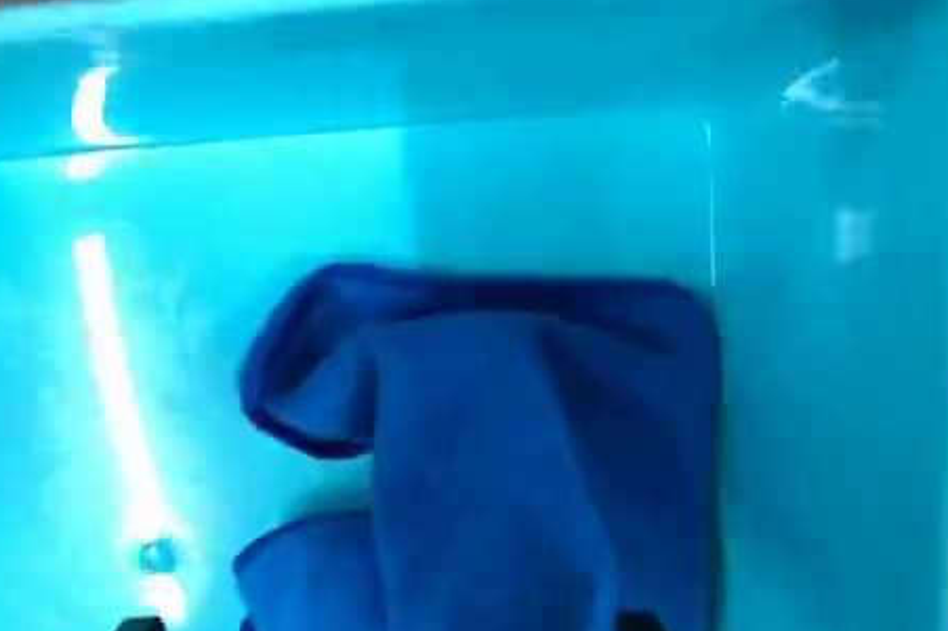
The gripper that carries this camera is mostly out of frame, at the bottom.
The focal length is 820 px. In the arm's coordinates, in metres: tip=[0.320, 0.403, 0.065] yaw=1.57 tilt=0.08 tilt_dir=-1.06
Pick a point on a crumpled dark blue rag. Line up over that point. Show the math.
Crumpled dark blue rag: pixel (492, 528)
Spot straight below the gripper: (408, 588)
Offset right in the image ~ 0.017 m
Offset up in the image ~ 0.013 m
Image right, in the arm's axes = (cos(yaw), sin(yaw)) = (cos(1.57), sin(1.57)) = (0.001, 1.000)
Image up, in the arm's axes = (-sin(yaw), cos(yaw)) = (-1.000, 0.001)
Move = offset right * image right + offset up * image up = 0.017 * (0.001, 1.000) + 0.013 * (-1.000, 0.001) = (-0.013, 0.017) m
Goal = tip + move = (0.320, 0.403) + (-0.013, 0.017) = (0.307, 0.420) m
Length of the move = sqrt((-0.013)**2 + 0.017**2) = 0.021 m
Already lined up (within 0.02 m)? 0.021 >= 0.02, so no
